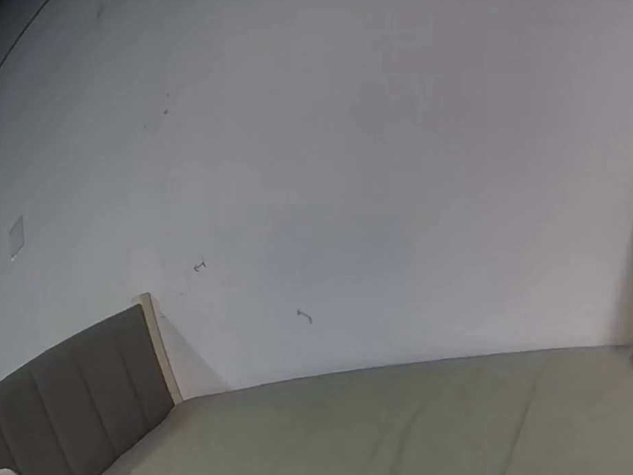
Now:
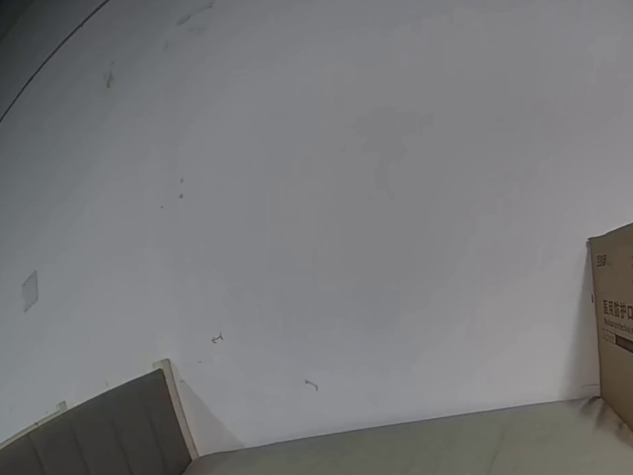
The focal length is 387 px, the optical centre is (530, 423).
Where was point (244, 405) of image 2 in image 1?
[230, 341]
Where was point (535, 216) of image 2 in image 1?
[587, 123]
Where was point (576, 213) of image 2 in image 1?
out of view
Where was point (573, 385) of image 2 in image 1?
[621, 329]
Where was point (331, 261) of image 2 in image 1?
[333, 169]
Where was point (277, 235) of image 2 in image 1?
[271, 142]
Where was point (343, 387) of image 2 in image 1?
[342, 319]
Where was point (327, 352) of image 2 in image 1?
[324, 277]
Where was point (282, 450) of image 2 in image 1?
[269, 393]
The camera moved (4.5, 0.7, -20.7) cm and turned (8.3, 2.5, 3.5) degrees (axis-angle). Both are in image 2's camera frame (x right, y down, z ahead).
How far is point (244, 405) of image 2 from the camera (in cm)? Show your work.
Same point in image 1: (230, 341)
Lens distortion: too large to triangulate
Depth ≈ 110.4 cm
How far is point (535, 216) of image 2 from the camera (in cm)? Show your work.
Same point in image 1: (587, 123)
Lens distortion: too large to triangulate
Depth ≈ 104.6 cm
